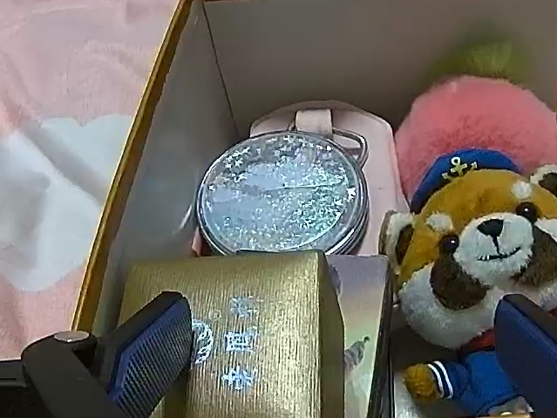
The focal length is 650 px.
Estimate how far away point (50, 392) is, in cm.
7.9
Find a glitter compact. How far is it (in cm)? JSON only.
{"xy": [281, 194], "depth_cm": 26.7}
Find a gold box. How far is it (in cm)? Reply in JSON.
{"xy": [248, 337], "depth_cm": 15.6}
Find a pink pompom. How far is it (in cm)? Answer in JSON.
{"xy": [466, 127], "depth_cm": 27.4}
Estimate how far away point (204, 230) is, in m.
0.26
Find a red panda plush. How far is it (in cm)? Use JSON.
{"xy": [486, 247], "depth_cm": 20.6}
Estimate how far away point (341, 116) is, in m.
0.31
